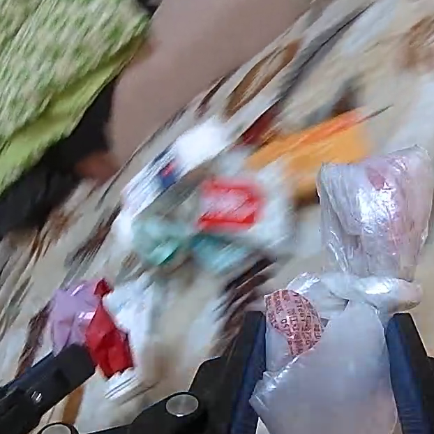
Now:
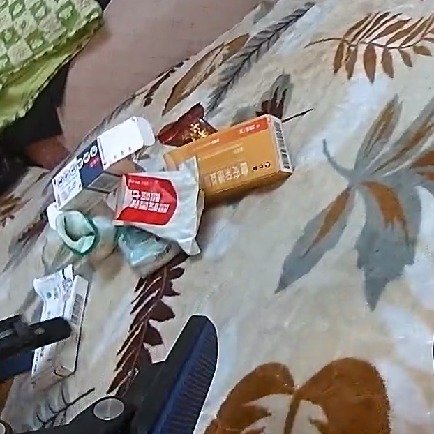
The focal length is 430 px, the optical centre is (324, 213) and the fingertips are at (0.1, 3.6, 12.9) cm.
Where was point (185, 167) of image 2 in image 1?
[271, 169]
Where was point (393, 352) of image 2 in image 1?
out of view
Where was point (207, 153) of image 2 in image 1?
[293, 153]
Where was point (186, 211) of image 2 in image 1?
[275, 212]
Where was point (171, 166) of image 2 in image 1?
[254, 169]
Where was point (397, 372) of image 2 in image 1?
out of view
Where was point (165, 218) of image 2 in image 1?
[252, 221]
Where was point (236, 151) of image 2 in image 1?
[323, 150]
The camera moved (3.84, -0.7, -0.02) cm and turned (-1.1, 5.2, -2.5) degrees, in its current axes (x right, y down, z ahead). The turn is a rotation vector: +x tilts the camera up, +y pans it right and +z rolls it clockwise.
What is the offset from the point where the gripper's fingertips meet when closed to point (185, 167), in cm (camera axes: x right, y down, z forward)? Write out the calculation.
In image 1: (271, 169)
Lens distortion: too large to triangulate
Depth ~ 31.6 cm
Right of the camera ~ -10.6 cm
Down from the camera ~ -3.5 cm
From the fingertips = (right, down, depth) - fingertips = (-10.6, -3.5, 31.6) - (0.1, 3.6, 12.9) = (-10.7, -7.1, 18.7) cm
Between the fingers? no
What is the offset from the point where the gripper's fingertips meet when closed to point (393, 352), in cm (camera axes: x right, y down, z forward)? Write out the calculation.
In image 1: out of view, so can't triangulate
Depth ~ 20.3 cm
Right of the camera ~ 3.4 cm
Down from the camera ~ 6.9 cm
From the fingertips = (right, down, depth) - fingertips = (3.4, 6.9, 20.3) - (0.1, 3.6, 12.9) = (3.3, 3.3, 7.4) cm
Between the fingers? no
